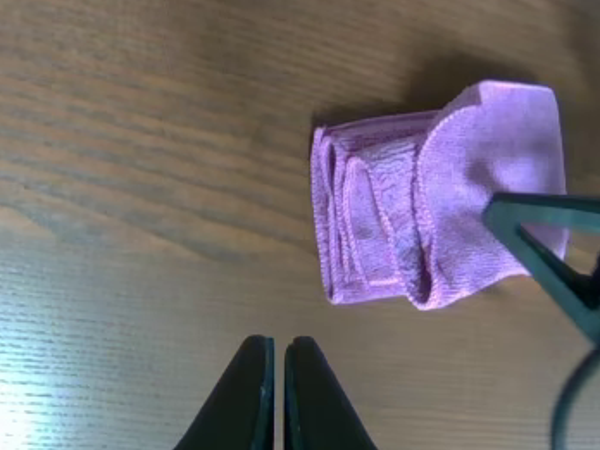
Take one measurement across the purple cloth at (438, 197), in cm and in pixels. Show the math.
Real size ≈ 14.3 cm
Edges: (315, 214), (563, 181)
Apparent size = √((563 - 315)² + (214 - 181)²) = 250 px
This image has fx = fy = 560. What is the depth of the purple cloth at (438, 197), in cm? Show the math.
Distance = focal length × real size / apparent size = 560 × 14.3 / 250 = 32.0 cm
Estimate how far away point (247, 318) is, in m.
0.313
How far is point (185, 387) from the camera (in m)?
0.303
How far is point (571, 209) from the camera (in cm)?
24.9
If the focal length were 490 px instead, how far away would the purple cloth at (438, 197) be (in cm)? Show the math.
Distance = focal length × real size / apparent size = 490 × 14.3 / 250 = 28.0 cm
